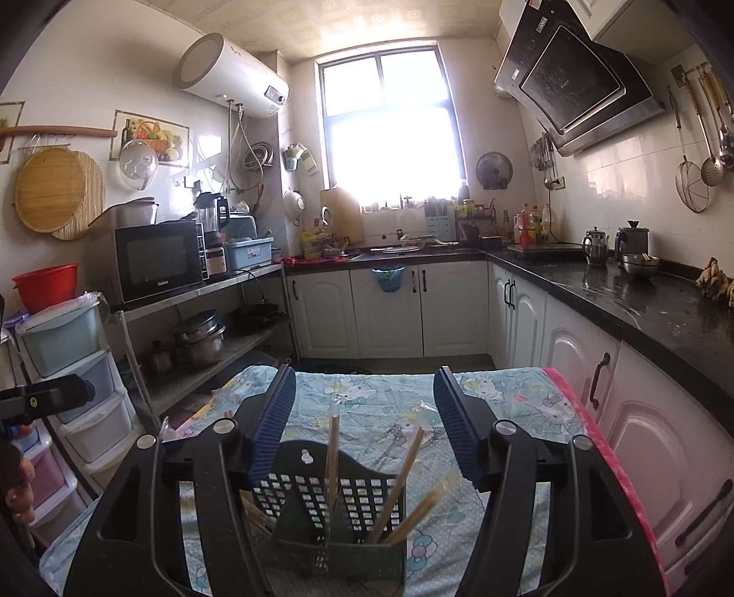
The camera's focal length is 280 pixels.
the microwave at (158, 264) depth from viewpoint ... 0.83 metres
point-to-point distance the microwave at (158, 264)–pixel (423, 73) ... 2.48 metres
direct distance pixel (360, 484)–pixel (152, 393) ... 1.06 metres
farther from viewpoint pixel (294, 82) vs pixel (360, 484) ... pixel (294, 82)
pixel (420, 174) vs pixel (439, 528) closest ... pixel (439, 528)
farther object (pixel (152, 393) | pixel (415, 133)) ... pixel (415, 133)
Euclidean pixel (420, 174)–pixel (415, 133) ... 0.38 metres
